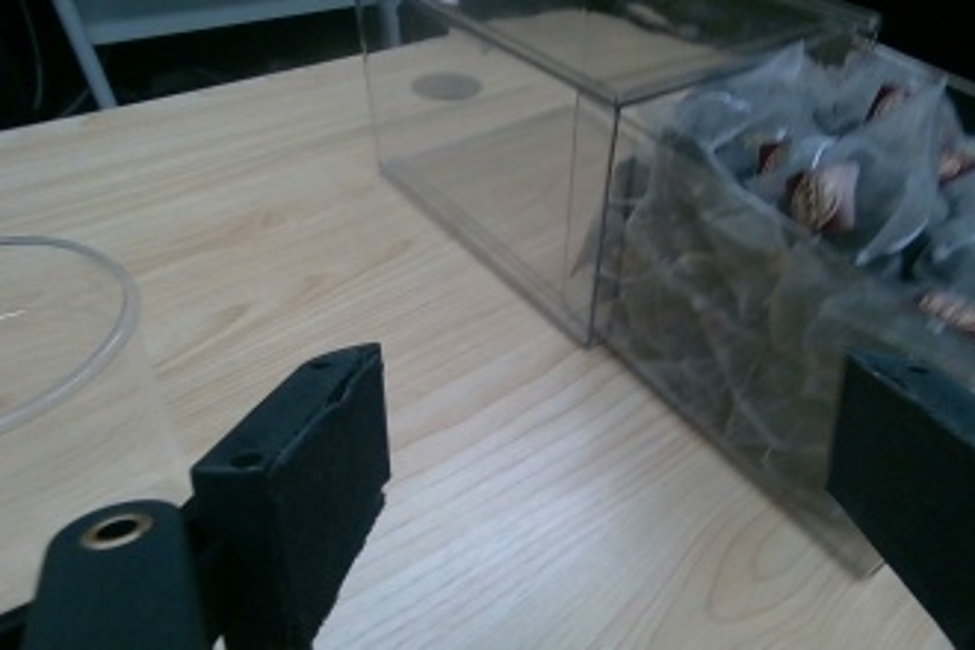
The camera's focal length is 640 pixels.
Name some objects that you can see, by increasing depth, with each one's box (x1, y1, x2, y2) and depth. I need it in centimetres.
1. clear plastic bag: [783, 136, 942, 266], 17.0 cm
2. clear plastic bag: [653, 139, 789, 319], 19.0 cm
3. clear plastic bag: [715, 98, 818, 183], 20.4 cm
4. clear plastic bag: [815, 50, 942, 136], 24.0 cm

